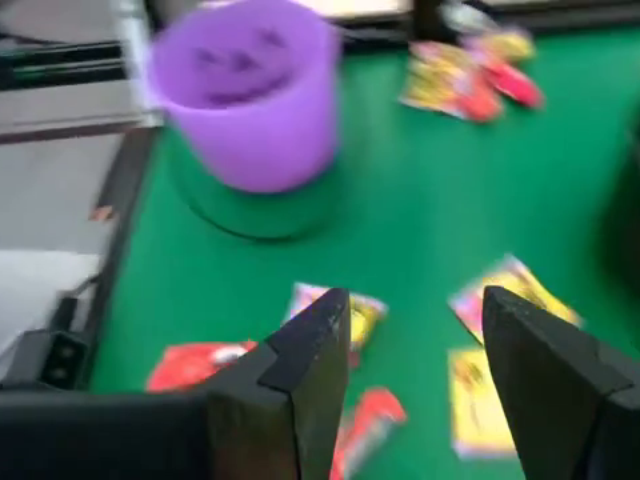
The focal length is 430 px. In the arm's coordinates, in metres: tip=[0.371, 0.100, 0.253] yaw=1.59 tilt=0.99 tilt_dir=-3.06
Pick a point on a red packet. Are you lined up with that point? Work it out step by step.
Red packet: pixel (194, 360)
Going straight down, the gripper lands at: (419, 466)
Offset right in the picture ≈ -0.175 m
Offset up in the picture ≈ 0.073 m
Picture right, in the arm's axes = (cos(yaw), sin(yaw)) = (cos(1.59), sin(1.59)) = (-0.019, 1.000)
Picture up, in the arm's axes = (-sin(yaw), cos(yaw)) = (-1.000, -0.019)
Move = offset right · picture right + offset up · picture up = -0.175 · (-0.019, 1.000) + 0.073 · (-1.000, -0.019) = (-0.070, -0.176) m
Target = tip + move = (0.371, 0.100) + (-0.070, -0.176) = (0.301, -0.076) m
Distance to move = √((-0.070)² + (-0.176)²) = 0.189 m
Lined up (within 0.02 m)? 0.189 ≥ 0.02, so no
